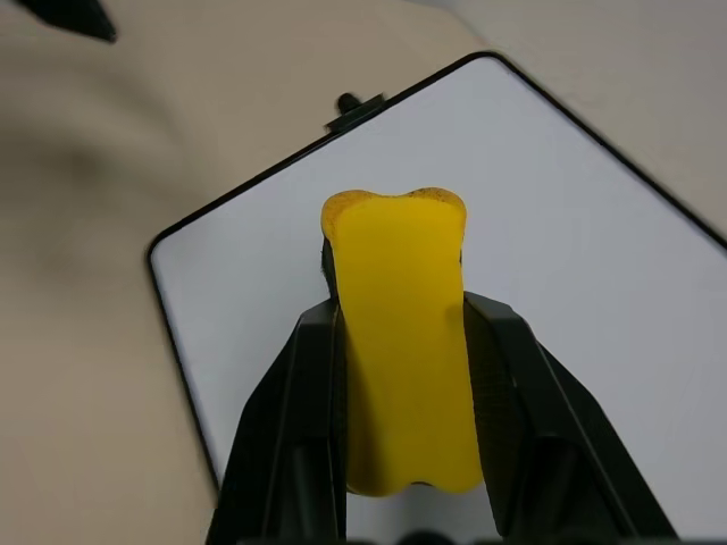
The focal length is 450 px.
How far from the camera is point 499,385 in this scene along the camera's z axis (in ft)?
0.241

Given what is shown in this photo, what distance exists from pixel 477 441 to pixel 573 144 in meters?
0.139

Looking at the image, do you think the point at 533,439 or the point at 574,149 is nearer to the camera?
the point at 533,439

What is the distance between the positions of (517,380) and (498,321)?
0.016 m

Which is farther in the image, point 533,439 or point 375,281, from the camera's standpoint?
point 375,281

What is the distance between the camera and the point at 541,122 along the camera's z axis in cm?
18.8

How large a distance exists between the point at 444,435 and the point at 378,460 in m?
0.014

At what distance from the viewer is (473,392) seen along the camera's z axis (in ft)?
0.299

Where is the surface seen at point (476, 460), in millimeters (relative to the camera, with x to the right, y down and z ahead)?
(24, 38, 89)

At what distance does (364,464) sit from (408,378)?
19mm

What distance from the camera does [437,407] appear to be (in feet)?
0.296

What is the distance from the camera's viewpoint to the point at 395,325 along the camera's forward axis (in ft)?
0.307

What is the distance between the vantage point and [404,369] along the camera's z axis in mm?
91

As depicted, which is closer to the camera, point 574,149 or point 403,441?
point 403,441

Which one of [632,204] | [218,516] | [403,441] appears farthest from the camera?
[632,204]

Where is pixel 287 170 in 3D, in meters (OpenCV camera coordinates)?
(-0.032, -0.046, 0.204)

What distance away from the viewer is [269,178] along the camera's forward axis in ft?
0.672

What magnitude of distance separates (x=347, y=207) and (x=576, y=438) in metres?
0.064

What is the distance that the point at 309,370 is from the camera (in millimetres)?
72

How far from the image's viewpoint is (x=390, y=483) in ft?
0.289

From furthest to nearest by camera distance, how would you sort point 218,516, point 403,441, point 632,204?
point 632,204 → point 403,441 → point 218,516

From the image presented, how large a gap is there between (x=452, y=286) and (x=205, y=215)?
14.1cm

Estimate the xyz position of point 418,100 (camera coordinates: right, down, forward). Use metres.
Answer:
(0.028, -0.080, 0.208)
